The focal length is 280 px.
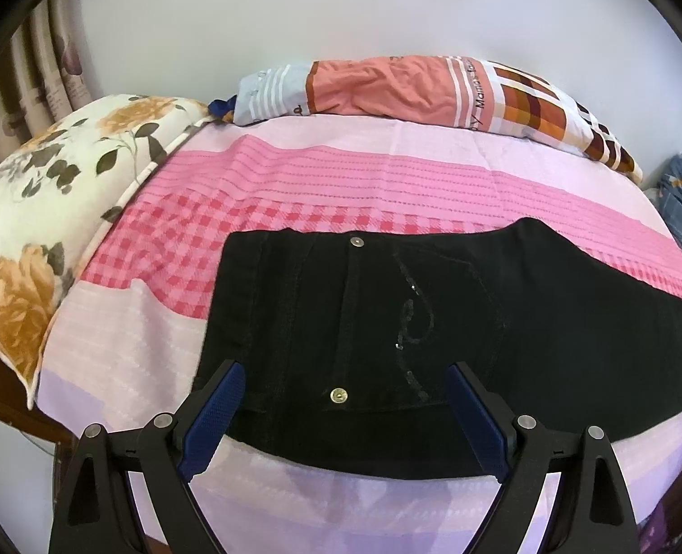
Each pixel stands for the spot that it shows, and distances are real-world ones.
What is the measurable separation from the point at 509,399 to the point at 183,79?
0.91 metres

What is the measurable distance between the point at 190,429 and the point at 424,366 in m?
0.15

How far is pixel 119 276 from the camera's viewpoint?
262mm

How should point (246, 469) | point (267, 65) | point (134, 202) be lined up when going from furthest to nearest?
point (267, 65) > point (134, 202) > point (246, 469)

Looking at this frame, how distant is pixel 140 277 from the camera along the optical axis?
0.728ft

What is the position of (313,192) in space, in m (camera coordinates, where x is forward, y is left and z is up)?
(0.324, 0.033, 0.103)

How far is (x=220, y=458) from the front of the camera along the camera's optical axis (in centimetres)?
15.1

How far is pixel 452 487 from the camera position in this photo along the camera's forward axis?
13.4 cm

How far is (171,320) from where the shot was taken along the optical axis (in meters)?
0.22

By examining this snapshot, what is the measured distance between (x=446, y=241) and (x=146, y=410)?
285 millimetres

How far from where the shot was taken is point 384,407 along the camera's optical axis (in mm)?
160

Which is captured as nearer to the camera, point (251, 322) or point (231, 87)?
point (251, 322)

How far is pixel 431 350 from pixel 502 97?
0.50 m

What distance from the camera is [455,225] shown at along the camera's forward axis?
0.28m

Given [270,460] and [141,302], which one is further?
[141,302]

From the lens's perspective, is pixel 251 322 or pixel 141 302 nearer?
pixel 251 322

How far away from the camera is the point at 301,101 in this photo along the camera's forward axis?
1.455 ft

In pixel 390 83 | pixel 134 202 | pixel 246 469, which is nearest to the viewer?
pixel 246 469

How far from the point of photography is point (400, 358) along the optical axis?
175 millimetres

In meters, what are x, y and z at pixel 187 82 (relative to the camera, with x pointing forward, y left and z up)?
(0.525, 0.414, 0.529)

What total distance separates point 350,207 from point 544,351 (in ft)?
0.80

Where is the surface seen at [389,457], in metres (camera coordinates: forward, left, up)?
(0.143, -0.030, -0.111)

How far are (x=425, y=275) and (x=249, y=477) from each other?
19.5cm
